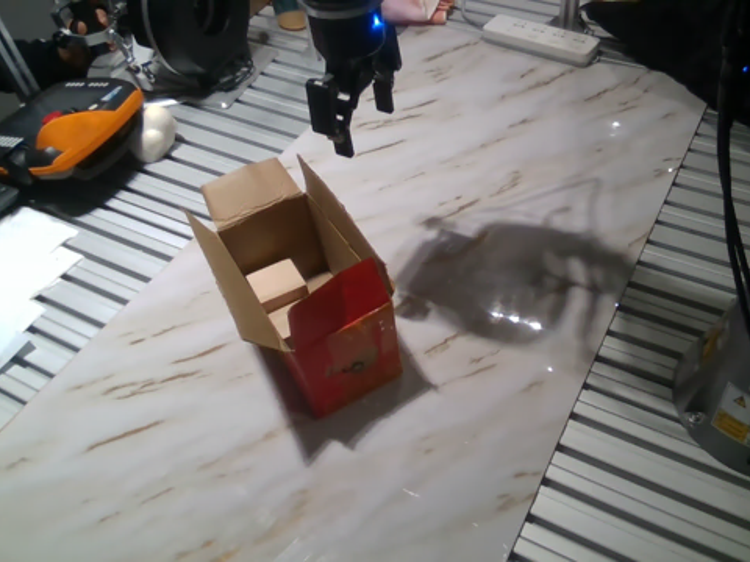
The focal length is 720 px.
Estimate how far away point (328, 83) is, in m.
0.731
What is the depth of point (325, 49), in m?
0.722
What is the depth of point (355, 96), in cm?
76.0
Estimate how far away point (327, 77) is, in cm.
73.5
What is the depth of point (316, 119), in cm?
75.2
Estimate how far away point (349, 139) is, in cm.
78.8
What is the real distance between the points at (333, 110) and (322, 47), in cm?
6.2
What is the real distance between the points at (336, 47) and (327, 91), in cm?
4.4
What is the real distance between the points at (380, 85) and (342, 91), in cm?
8.1
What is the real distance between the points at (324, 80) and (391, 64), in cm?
12.5
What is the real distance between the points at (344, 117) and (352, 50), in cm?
7.5
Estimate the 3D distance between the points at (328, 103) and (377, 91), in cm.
12.8
